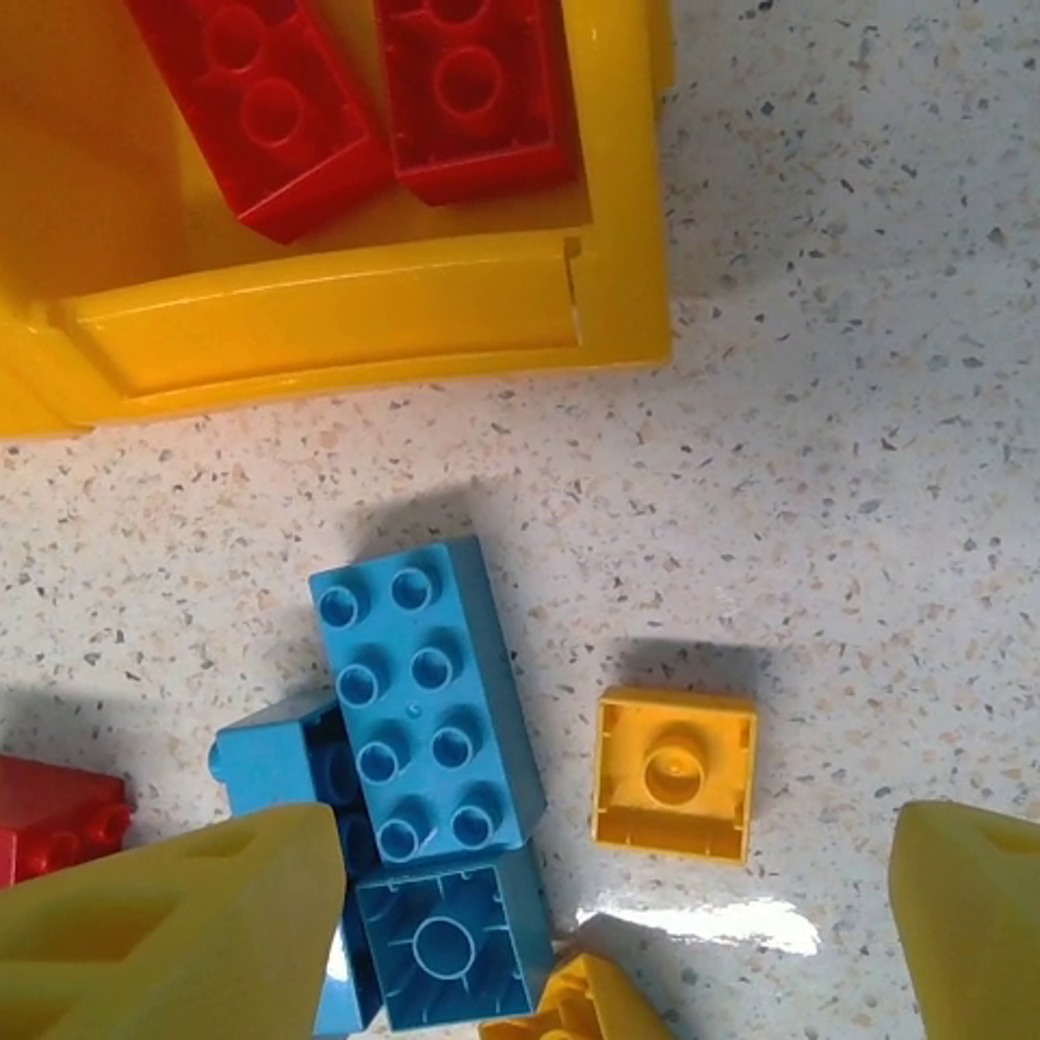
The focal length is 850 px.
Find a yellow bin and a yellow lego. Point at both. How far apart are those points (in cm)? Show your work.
Yellow bin: pixel (89, 287), depth: about 15.8 cm
Yellow lego: pixel (677, 752), depth: about 16.9 cm
Difference across the image: about 14.3 cm
Depth difference = 16.9 - 15.8 = 1.1 cm
Total distance = sqrt(difference across the image^2 + depth difference^2) = sqrt(14.3^2 + 1.1^2) = 14.3 cm
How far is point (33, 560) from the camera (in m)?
0.208
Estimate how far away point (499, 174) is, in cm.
16.0
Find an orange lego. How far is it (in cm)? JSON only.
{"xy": [590, 1002], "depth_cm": 18.1}
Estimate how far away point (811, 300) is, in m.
0.171
